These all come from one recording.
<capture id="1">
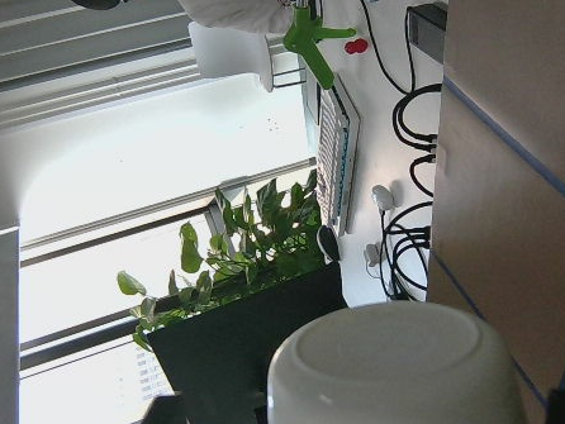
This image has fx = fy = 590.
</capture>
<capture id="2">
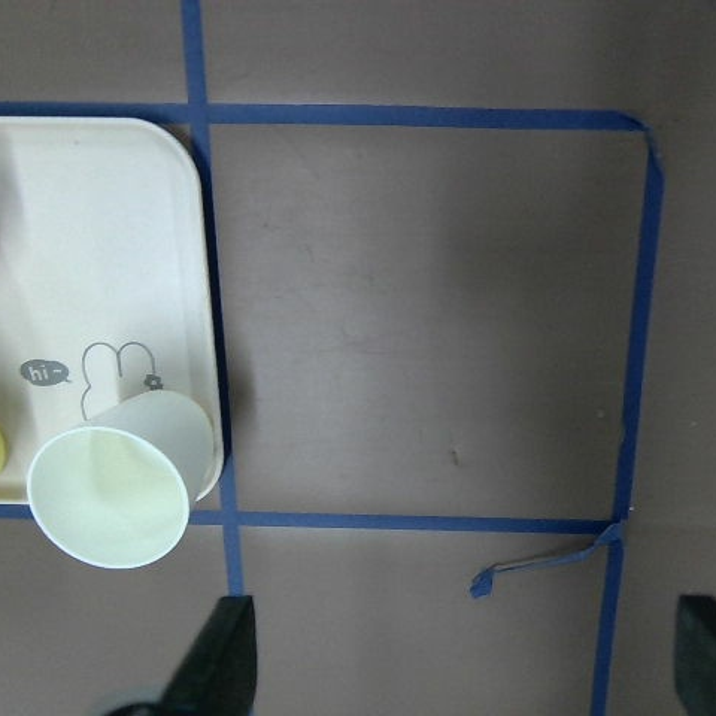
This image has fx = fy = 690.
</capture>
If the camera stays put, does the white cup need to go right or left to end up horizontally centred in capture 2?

right

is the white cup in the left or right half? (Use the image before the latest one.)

right

